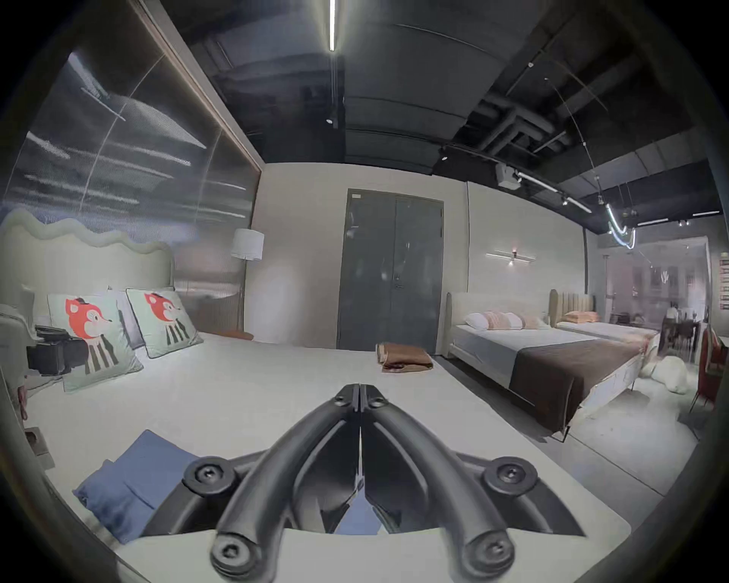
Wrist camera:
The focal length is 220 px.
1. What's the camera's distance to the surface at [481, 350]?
It's about 2058 millimeters away.
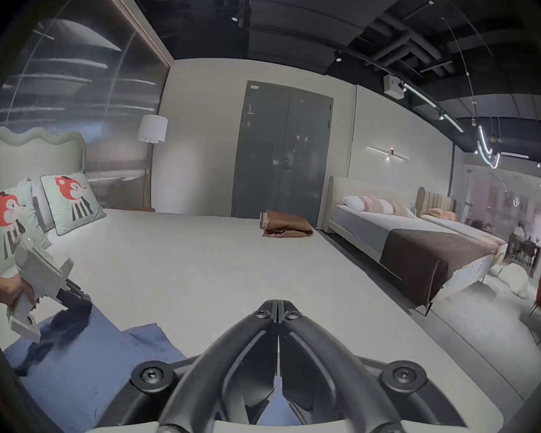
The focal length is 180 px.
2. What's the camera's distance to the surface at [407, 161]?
It's about 2966 millimeters away.
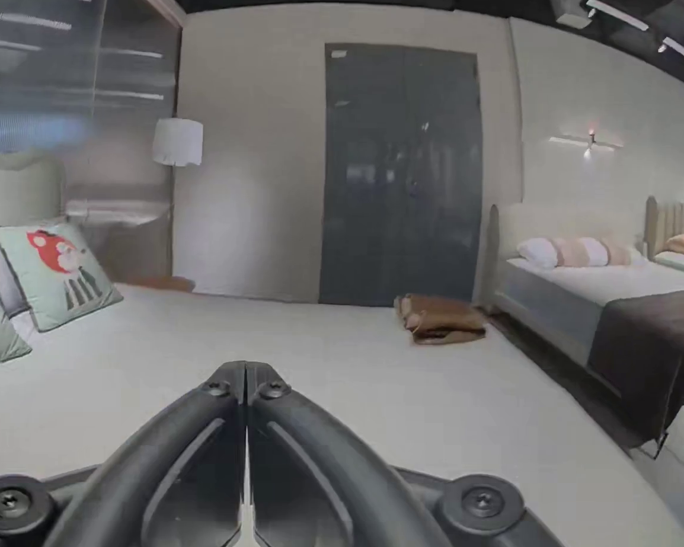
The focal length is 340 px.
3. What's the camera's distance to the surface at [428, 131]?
It's about 2779 millimeters away.
